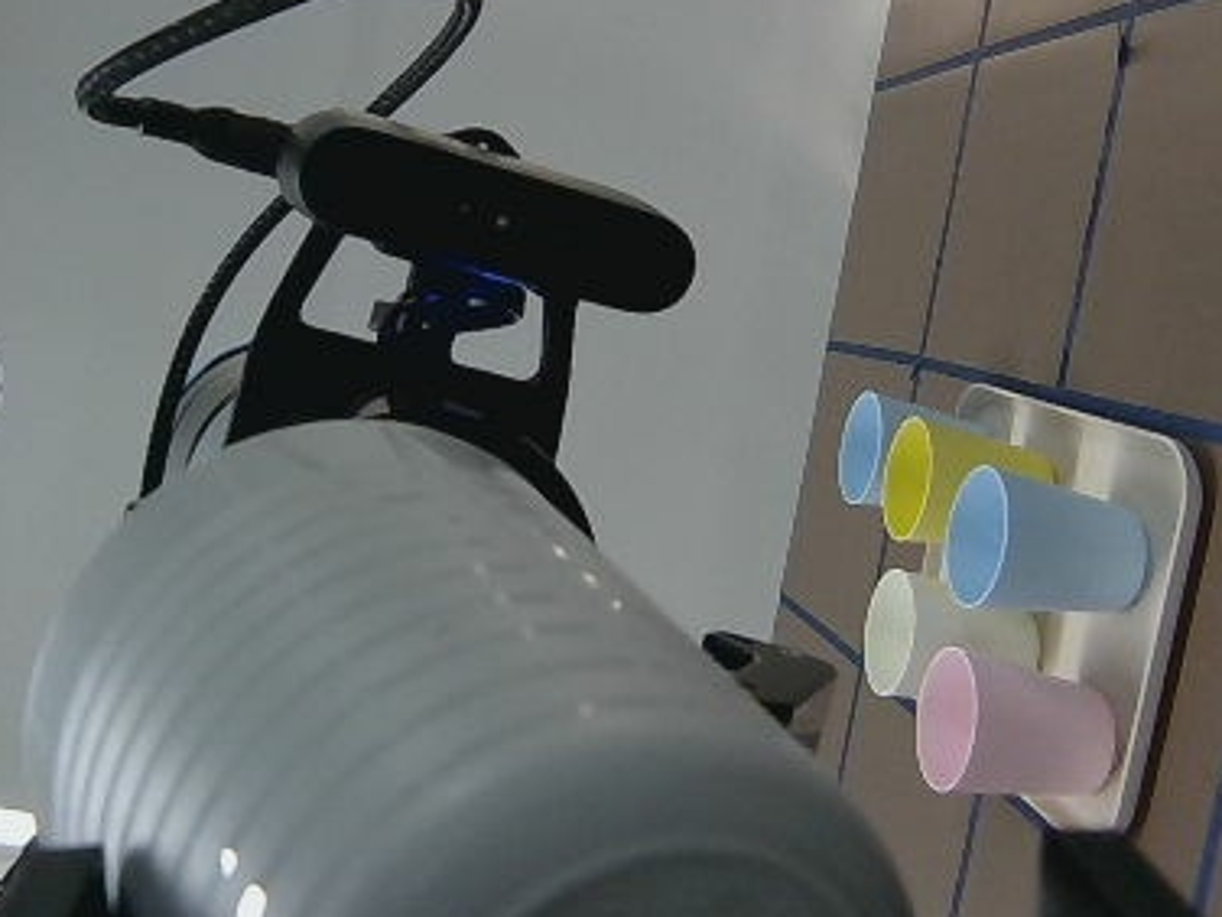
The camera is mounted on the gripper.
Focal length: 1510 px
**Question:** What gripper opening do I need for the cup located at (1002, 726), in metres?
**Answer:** About 0.063 m, judging by the image.

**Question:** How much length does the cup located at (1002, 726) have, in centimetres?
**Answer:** It comes to about 9.8 cm.

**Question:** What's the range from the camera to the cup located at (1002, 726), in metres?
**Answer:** About 0.770 m from the camera.

